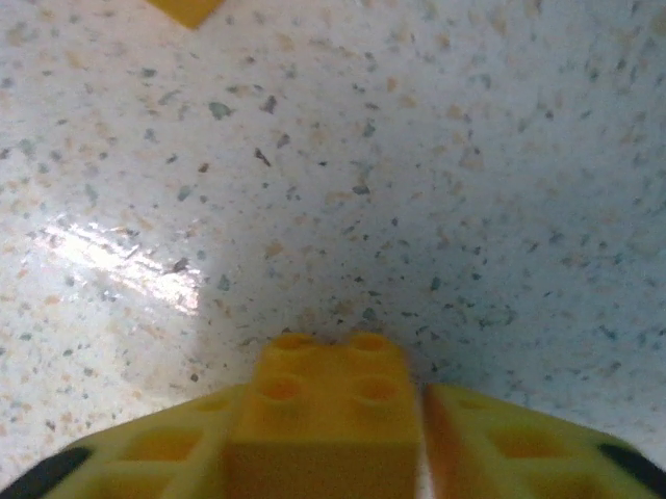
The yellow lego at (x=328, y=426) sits 65 mm from the camera.
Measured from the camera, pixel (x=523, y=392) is 96 mm away.
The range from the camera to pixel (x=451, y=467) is 72 mm.
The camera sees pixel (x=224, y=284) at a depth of 89 mm.
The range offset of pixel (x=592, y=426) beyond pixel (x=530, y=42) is 24 mm.
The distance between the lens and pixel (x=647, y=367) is 93 mm.
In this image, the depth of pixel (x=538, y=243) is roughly 85 mm.
